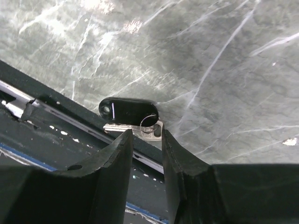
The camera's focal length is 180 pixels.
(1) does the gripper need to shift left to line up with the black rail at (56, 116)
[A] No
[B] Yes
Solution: B
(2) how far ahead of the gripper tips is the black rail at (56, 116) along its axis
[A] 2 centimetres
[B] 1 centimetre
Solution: A
